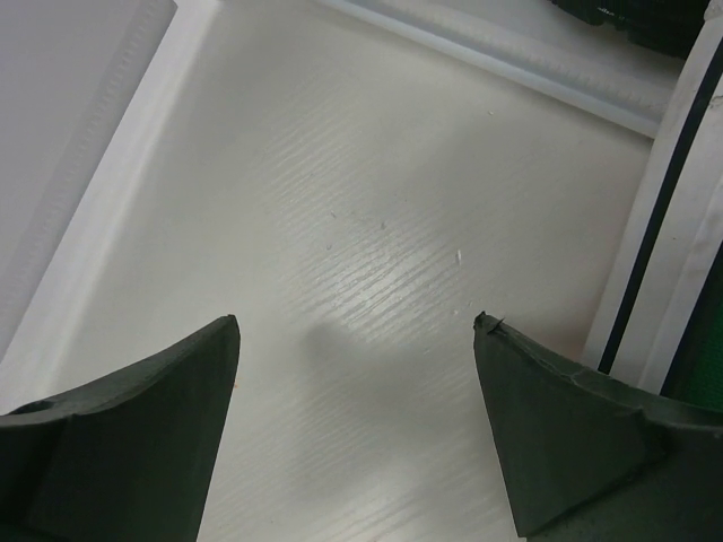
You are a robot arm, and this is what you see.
Query: What is the range offset of point (31, 303) behind point (493, 84), in centimeters? Round it.
Result: It's 4 cm deeper.
Query: What's the depth of point (293, 447) in this frame, in centimeters? Round it.
Result: 19 cm.
Query: Where along the depth axis is point (181, 401), counting from the camera, in centimeters? Round it.
Result: Looks like 10 cm.
Query: Point (214, 381) and point (123, 155): which of them is farther from the lens?
Result: Point (123, 155) is deeper.
Query: Let me know whether point (653, 61) is farther from the camera than 33 cm.
Result: nope
